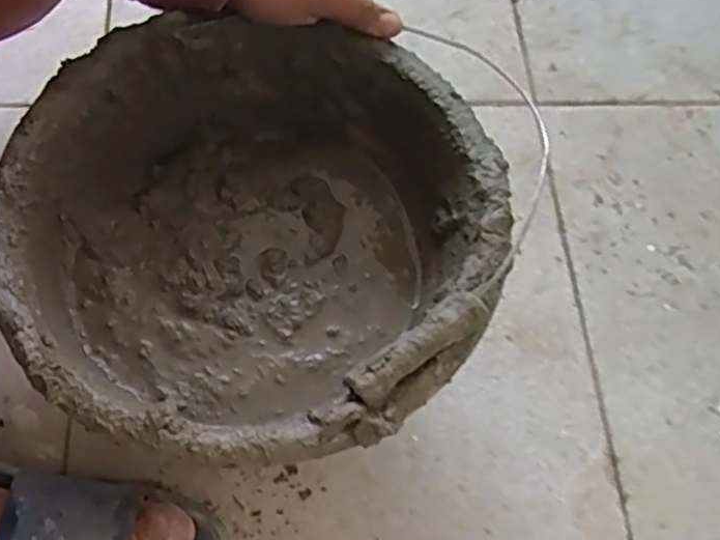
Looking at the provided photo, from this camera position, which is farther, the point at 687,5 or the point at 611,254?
the point at 687,5

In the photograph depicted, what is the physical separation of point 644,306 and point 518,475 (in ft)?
0.59

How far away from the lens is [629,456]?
55.9 centimetres

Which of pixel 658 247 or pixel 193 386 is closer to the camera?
pixel 193 386

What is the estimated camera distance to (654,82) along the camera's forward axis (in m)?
0.73

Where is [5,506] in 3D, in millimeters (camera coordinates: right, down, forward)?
(-218, 147, 393)

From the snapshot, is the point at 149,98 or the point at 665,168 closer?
the point at 149,98

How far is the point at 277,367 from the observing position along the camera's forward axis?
0.42 metres

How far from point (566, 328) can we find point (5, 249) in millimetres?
431

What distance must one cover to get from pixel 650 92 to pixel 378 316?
408 millimetres

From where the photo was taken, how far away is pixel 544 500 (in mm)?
535

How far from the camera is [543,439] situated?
1.809 feet

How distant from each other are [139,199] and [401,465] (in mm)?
271

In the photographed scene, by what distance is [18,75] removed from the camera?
24.13 inches

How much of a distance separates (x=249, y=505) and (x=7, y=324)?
9.41 inches

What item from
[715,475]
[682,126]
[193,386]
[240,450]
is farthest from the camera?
[682,126]

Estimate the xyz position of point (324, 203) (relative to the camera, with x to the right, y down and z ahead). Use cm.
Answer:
(-2.7, -4.4, 47.3)

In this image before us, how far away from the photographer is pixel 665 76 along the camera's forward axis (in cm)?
73.6

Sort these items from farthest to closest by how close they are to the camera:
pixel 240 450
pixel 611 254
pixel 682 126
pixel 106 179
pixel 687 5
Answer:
pixel 687 5 → pixel 682 126 → pixel 611 254 → pixel 106 179 → pixel 240 450

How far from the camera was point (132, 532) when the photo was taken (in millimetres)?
418

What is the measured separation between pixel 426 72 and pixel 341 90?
0.06m

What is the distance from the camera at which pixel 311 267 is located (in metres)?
0.46

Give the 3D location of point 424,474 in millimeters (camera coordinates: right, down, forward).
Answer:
(43, 150, 528)
